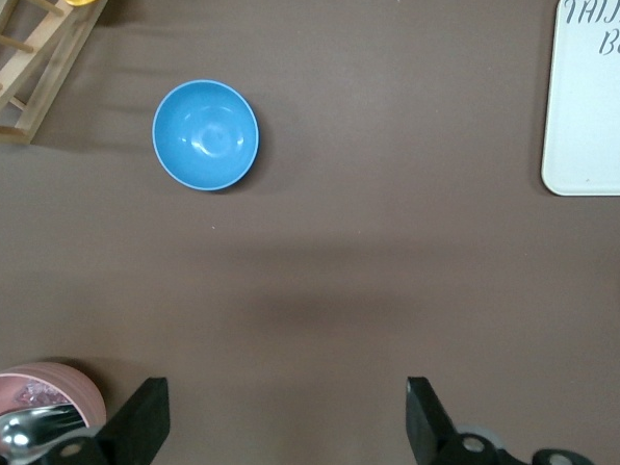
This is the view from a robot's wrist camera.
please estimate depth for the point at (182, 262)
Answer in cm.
58.4
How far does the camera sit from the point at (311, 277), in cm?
57.7
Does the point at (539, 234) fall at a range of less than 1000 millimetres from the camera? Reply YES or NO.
YES
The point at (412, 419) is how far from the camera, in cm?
14.1
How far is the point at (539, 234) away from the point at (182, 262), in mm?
503
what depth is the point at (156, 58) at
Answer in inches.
21.1
